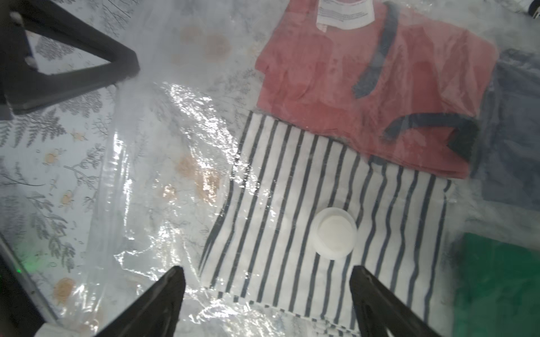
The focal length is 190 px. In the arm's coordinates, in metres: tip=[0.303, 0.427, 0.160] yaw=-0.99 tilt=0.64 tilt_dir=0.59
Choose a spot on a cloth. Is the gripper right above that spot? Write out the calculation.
Cloth: pixel (297, 173)
Spot straight below the gripper: (269, 234)
Gap right in the image ≈ 0.035 m
Gap up in the image ≈ 0.070 m
Image right, in the arm's axes = (cos(yaw), sin(yaw)) = (cos(-0.99), sin(-0.99)) = (0.549, -0.836)
Image up, in the arm's axes = (-sin(yaw), cos(yaw)) = (0.836, 0.549)
Move = gap right · image right + gap up · image up = 0.035 · (0.549, -0.836) + 0.070 · (0.836, 0.549) = (0.078, 0.009) m
Target = tip + move = (0.303, 0.427) + (0.078, 0.009) = (0.381, 0.436) m
Length of the move = √(0.078² + 0.009²) = 0.079 m
Lined up (within 0.02 m)? 0.079 ≥ 0.02, so no
